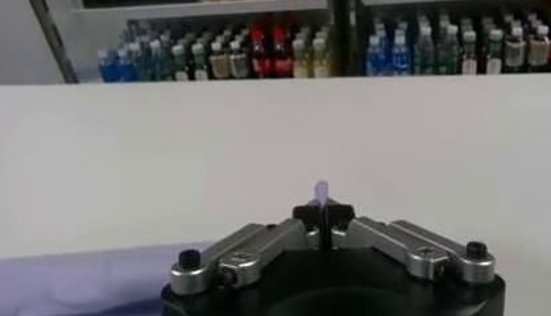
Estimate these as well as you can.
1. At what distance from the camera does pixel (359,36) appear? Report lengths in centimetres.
Estimated at 135.0 centimetres.
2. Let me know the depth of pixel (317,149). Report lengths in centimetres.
That's 47.5 centimetres.
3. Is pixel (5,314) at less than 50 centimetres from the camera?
yes
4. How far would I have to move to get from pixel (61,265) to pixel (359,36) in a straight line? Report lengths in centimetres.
I get 116.2 centimetres.
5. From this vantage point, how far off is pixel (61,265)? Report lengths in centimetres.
The camera is 38.4 centimetres from pixel (61,265).
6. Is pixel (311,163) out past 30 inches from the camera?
no
